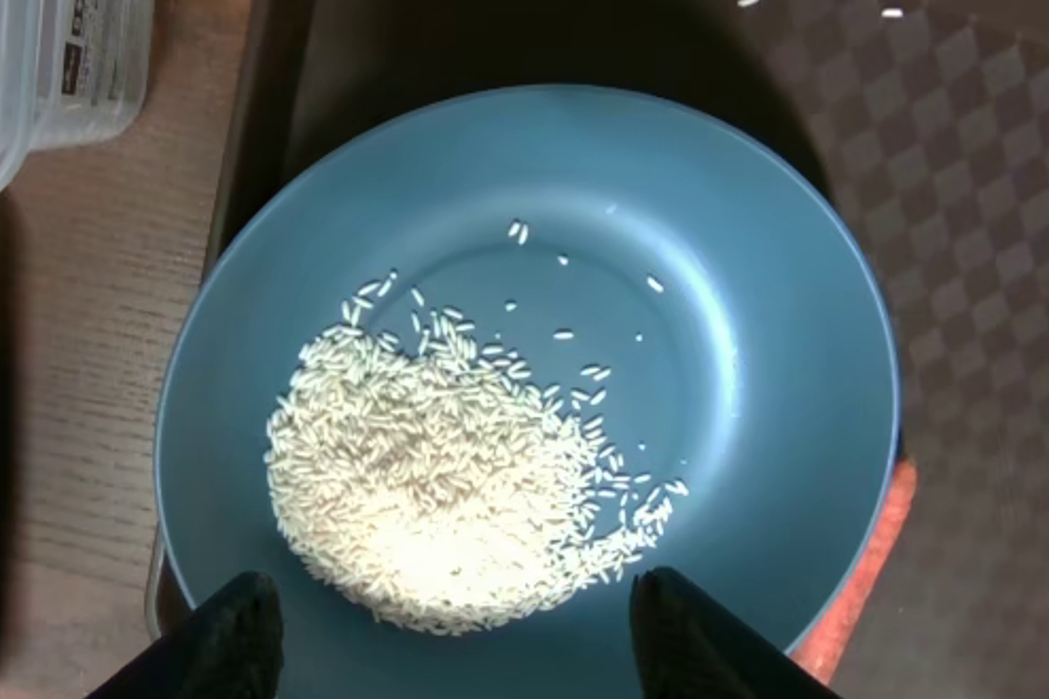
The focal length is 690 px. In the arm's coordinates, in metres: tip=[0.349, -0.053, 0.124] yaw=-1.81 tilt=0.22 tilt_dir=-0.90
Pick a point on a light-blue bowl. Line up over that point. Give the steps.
Light-blue bowl: pixel (753, 384)
Spot straight below the gripper: (400, 354)
Gap right in the picture ≈ 0.113 m
Gap up in the picture ≈ -0.009 m
Picture right, in the arm's axes = (cos(yaw), sin(yaw)) = (cos(-1.81), sin(-1.81)) = (-0.237, -0.972)
Picture up, in the arm's axes = (-sin(yaw), cos(yaw)) = (0.972, -0.237)
Move = gap right · picture right + gap up · picture up = 0.113 · (-0.237, -0.972) + (-0.009) · (0.972, -0.237) = (-0.036, -0.108) m
New position = tip + move = (0.349, -0.053) + (-0.036, -0.108) = (0.313, -0.161) m
Length of the move = √((-0.036)² + (-0.108)²) = 0.114 m
Lined up before moving (within 0.02 m)? 0.114 ≥ 0.02, so no
